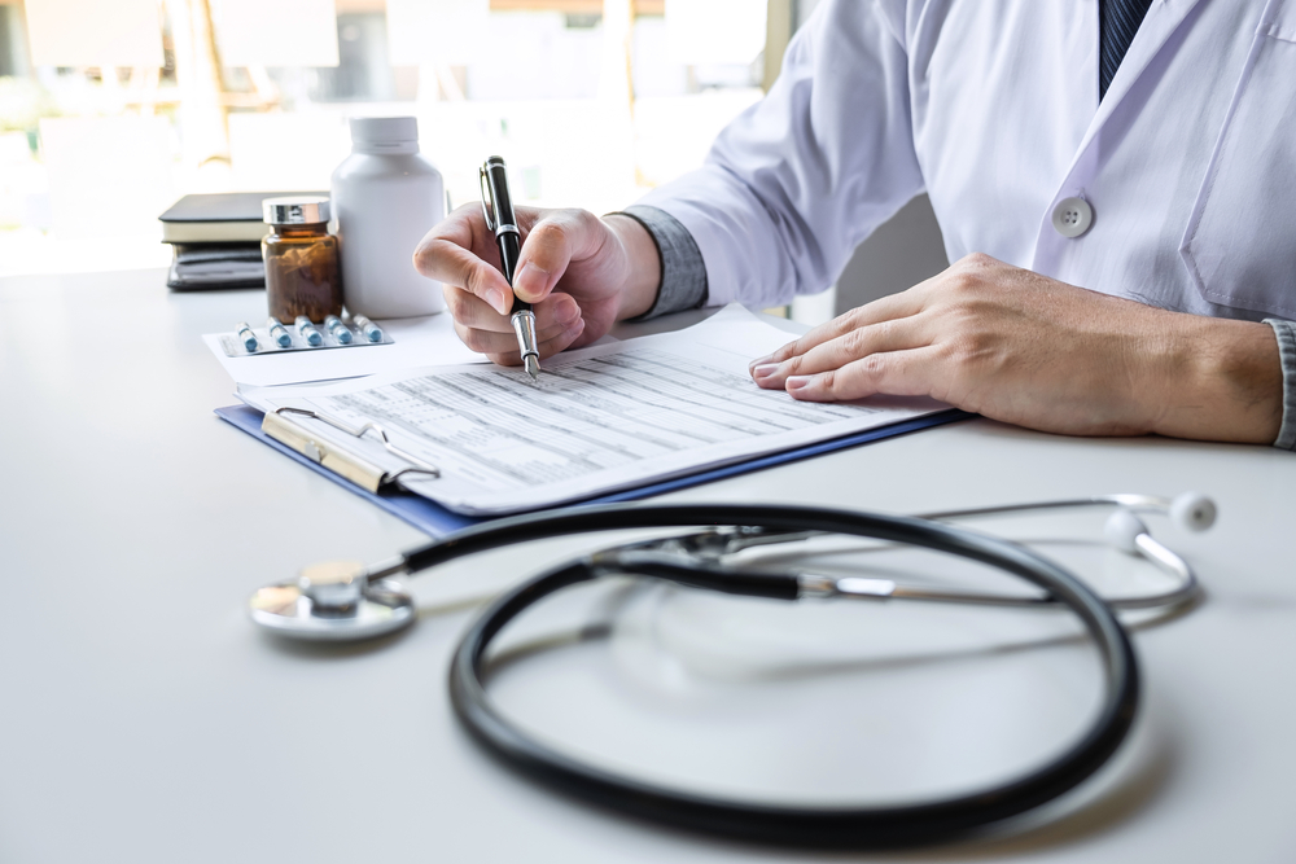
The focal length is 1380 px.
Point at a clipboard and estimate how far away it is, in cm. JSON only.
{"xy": [449, 520], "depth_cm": 52.4}
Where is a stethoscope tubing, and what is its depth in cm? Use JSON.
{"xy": [779, 815], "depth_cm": 34.7}
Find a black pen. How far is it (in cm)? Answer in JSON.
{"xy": [508, 257], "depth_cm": 75.7}
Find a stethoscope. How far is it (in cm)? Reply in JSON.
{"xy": [717, 571], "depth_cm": 42.3}
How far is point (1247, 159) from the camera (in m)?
0.735
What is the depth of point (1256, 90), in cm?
73.3
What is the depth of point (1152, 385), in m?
0.609
